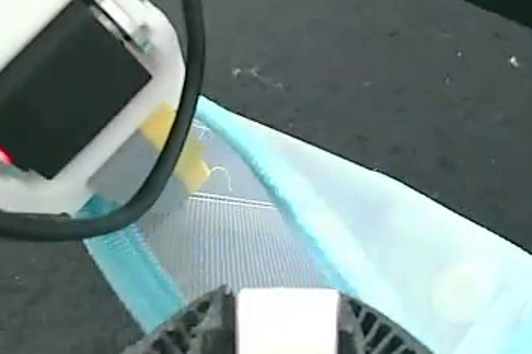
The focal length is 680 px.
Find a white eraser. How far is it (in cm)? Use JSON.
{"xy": [287, 341], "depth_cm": 12.5}
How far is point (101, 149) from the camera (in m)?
0.176
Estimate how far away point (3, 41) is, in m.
0.143
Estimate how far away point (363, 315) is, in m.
0.123
